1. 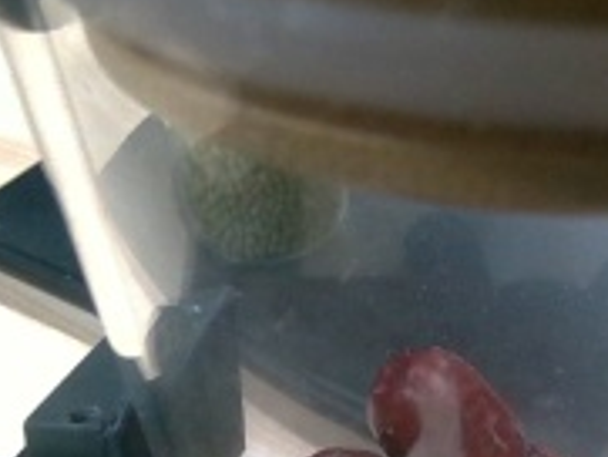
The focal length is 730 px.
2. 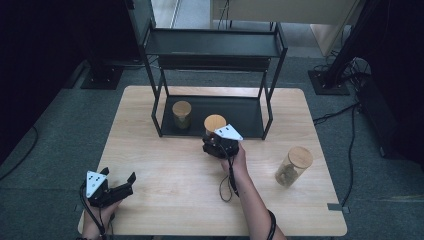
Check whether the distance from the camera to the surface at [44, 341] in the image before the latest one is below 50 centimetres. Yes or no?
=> Yes.
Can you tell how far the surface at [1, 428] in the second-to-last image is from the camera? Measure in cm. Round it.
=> Approx. 20 centimetres.
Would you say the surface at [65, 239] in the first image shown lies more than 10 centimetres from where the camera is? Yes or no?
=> Yes.
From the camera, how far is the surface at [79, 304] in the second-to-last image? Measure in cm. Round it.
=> Approx. 23 centimetres.
